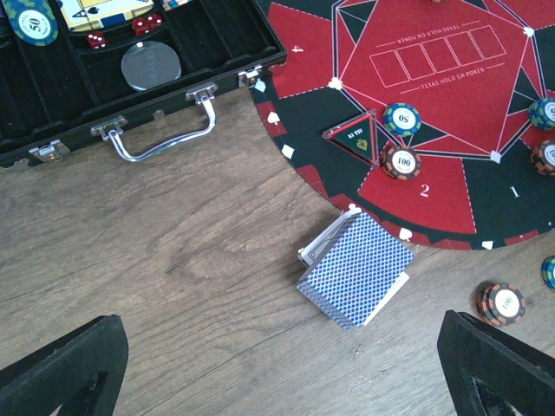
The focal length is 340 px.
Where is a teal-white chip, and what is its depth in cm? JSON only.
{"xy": [403, 118], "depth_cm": 38.1}
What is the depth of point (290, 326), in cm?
32.2
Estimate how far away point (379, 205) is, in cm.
36.2
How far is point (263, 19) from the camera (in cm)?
36.8
